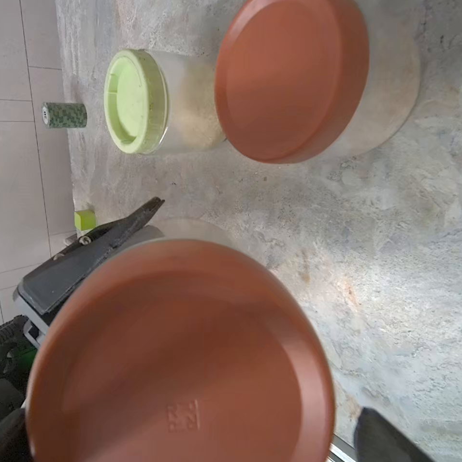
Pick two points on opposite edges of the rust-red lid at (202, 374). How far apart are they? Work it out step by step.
Actual size ≈ 7.6 cm
Opposite edges: (31, 374), (331, 374)
Size in the image = 331 − 31 = 300 px
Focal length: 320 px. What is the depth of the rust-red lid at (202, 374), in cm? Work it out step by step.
Depth = focal length × actual size / size in the image = 320 × 7.6 / 300 = 8.1 cm
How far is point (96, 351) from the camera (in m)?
0.08
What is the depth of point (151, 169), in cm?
47.1
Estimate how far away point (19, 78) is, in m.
0.66
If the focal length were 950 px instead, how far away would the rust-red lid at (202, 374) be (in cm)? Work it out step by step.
Depth = focal length × actual size / size in the image = 950 × 7.6 / 300 = 24.1 cm
